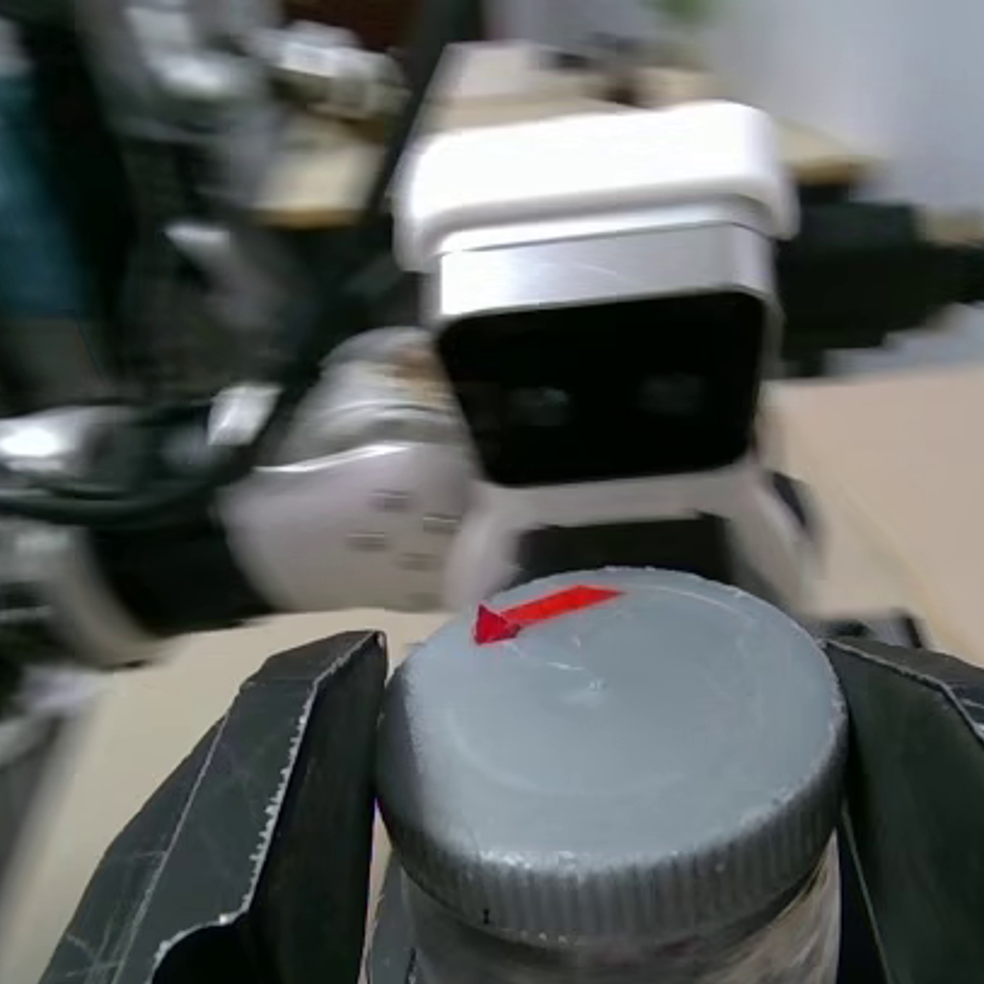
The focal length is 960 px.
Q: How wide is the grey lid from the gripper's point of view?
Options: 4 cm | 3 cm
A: 4 cm
